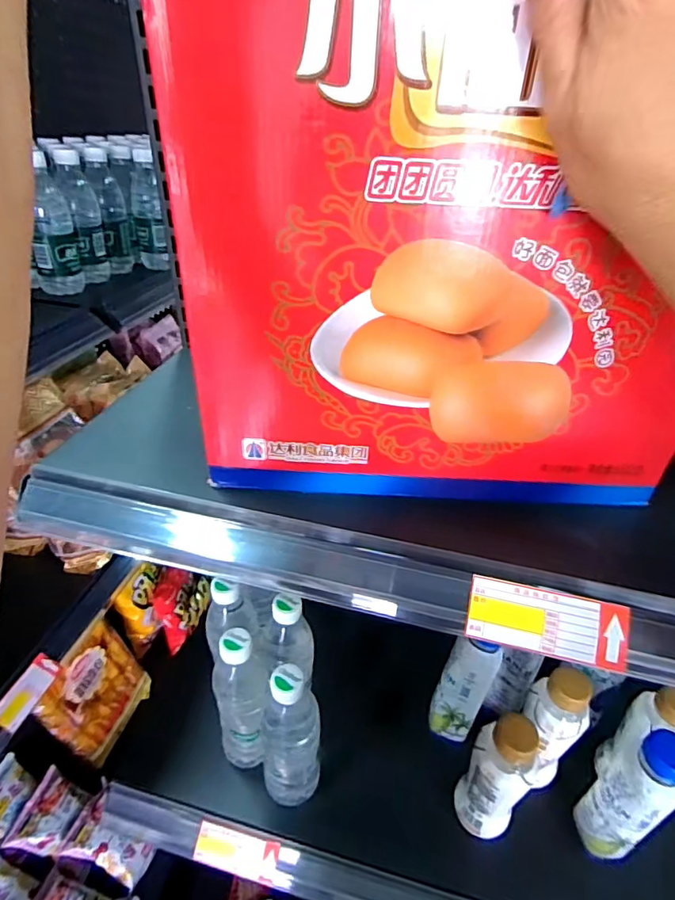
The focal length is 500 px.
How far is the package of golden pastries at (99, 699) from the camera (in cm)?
110.1
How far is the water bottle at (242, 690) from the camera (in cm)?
54.7
